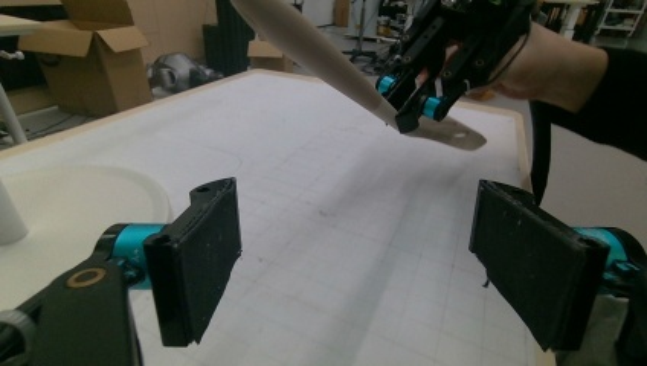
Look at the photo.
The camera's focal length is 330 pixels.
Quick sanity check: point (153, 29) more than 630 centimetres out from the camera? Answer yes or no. no
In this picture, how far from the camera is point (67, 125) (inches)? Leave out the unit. 76.9
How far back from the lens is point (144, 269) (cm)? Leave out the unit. 7.6
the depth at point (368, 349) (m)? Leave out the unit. 0.181
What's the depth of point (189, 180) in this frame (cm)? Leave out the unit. 32.7
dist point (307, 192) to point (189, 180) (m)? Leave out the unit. 0.118
